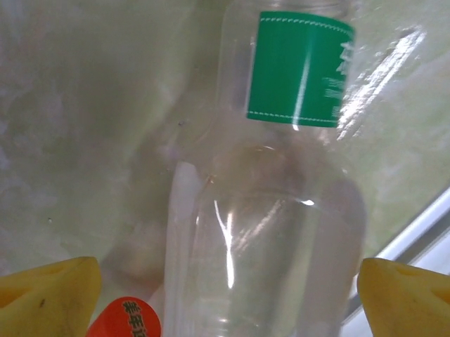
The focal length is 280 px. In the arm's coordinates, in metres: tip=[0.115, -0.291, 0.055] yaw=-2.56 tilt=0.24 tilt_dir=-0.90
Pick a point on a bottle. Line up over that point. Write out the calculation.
Bottle: pixel (278, 217)
Spot straight below the gripper: (230, 207)
Offset right in the image ≈ 0.023 m
Offset up in the image ≈ -0.005 m
Image right, in the arm's axes = (cos(yaw), sin(yaw)) = (cos(-2.56), sin(-2.56)) = (-0.836, -0.549)
Image up, in the arm's axes = (-sin(yaw), cos(yaw)) = (0.549, -0.836)
Move = offset right × image right + offset up × image up = 0.023 × (-0.836, -0.549) + (-0.005) × (0.549, -0.836) = (-0.022, -0.008) m
New position = tip + move = (0.115, -0.291) + (-0.022, -0.008) = (0.093, -0.299) m
Distance to move = √((-0.022)² + (-0.008)²) = 0.023 m
Lined up before the move (within 0.02 m)? 0.023 ≥ 0.02, so no
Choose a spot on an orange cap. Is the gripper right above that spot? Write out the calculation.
Orange cap: pixel (129, 317)
Spot straight below the gripper: (230, 207)
Offset right in the image ≈ -0.046 m
Offset up in the image ≈ -0.044 m
Image right, in the arm's axes = (cos(yaw), sin(yaw)) = (cos(-2.56), sin(-2.56)) = (-0.836, -0.549)
Image up, in the arm's axes = (-sin(yaw), cos(yaw)) = (0.549, -0.836)
Move = offset right × image right + offset up × image up = -0.046 × (-0.836, -0.549) + (-0.044) × (0.549, -0.836) = (0.014, 0.062) m
New position = tip + move = (0.115, -0.291) + (0.014, 0.062) = (0.129, -0.229) m
Distance to move = √(0.014² + 0.062²) = 0.064 m
Lined up (within 0.02 m)? 0.064 ≥ 0.02, so no
